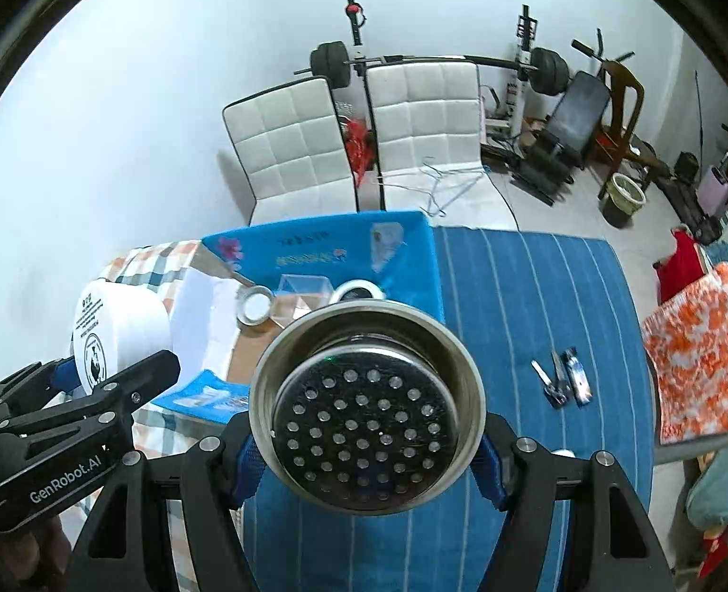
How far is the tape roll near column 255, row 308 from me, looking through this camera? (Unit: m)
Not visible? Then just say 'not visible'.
0.42
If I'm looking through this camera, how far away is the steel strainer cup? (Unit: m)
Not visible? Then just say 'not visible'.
0.07
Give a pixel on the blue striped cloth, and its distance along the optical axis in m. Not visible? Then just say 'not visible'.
column 536, row 319, 0.37 m
